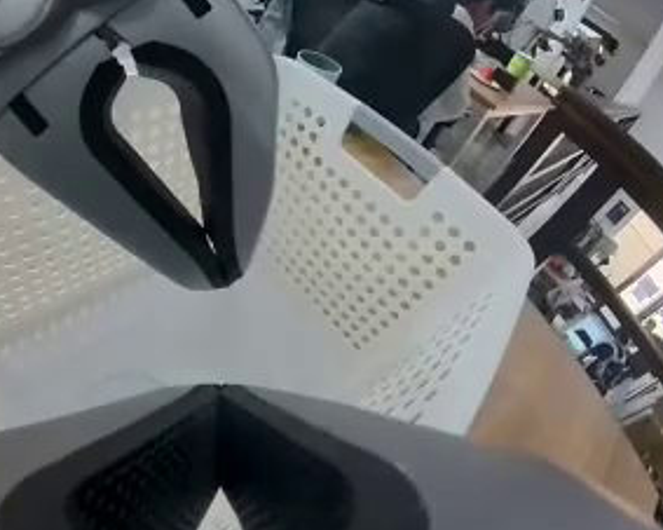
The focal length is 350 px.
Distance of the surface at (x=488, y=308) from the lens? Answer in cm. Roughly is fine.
about 23 cm
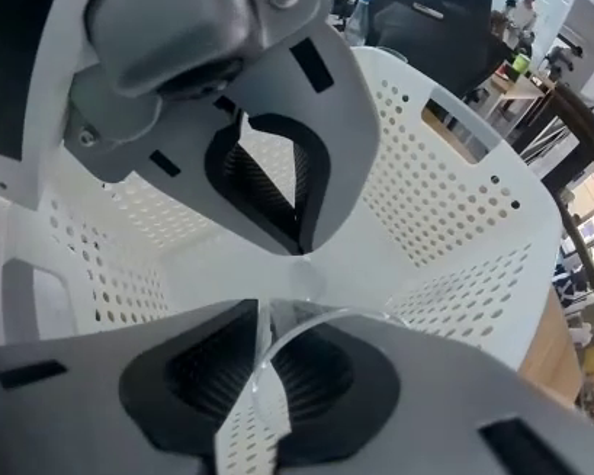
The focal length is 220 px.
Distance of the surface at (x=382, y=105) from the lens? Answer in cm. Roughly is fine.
about 23 cm
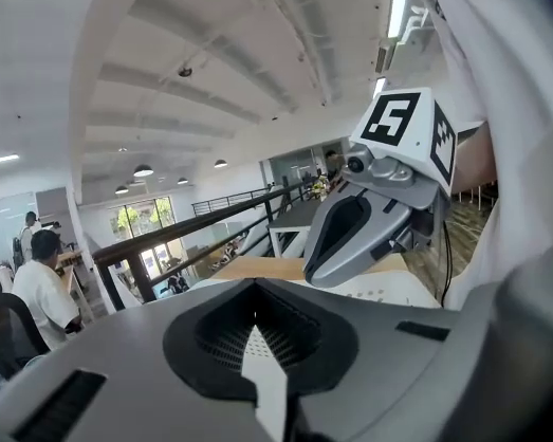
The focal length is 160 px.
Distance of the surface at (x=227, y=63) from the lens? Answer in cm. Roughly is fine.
about 198 cm
